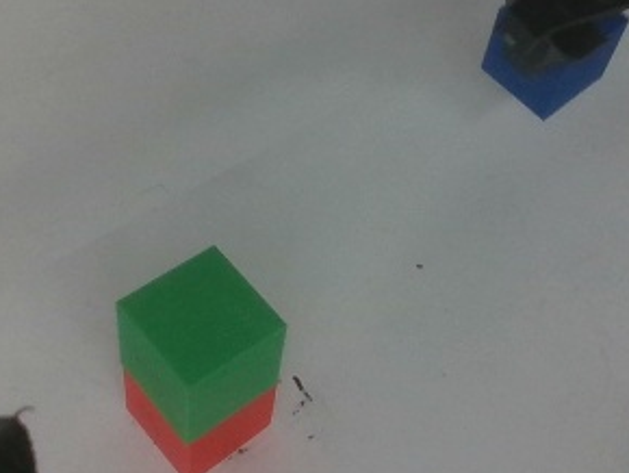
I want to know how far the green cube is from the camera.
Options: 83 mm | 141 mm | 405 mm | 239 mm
405 mm
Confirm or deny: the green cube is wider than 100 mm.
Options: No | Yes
No
